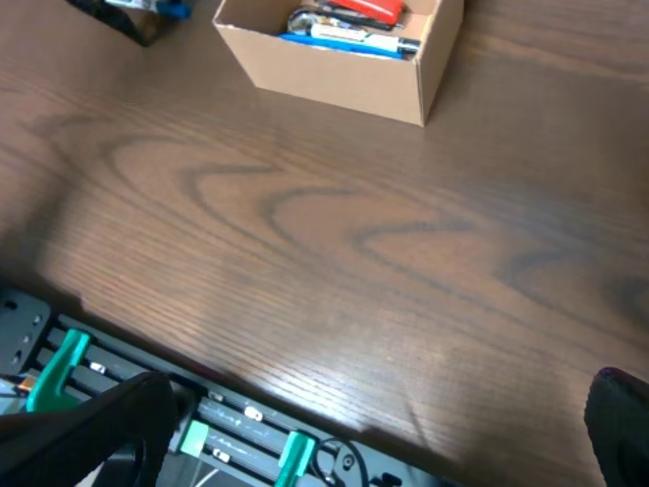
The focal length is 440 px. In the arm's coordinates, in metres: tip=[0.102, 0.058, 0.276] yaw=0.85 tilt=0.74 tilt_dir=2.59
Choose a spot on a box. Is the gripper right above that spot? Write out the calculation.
Box: pixel (381, 87)
Going straight down, the gripper lands at: (428, 384)
Offset right in the image ≈ -0.033 m
Offset up in the image ≈ 0.251 m
Image right, in the arm's axes = (cos(yaw), sin(yaw)) = (cos(0.85), sin(0.85)) = (0.660, 0.751)
Image up, in the arm's axes = (-sin(yaw), cos(yaw)) = (-0.751, 0.660)
Move = offset right * image right + offset up * image up = -0.033 * (0.660, 0.751) + 0.251 * (-0.751, 0.660) = (-0.210, 0.141) m
New position = tip + move = (0.102, 0.058) + (-0.210, 0.141) = (-0.108, 0.199) m
Distance to move = sqrt((-0.210)^2 + 0.141^2) = 0.253 m
Lined up (within 0.02 m)? 0.253 >= 0.02, so no
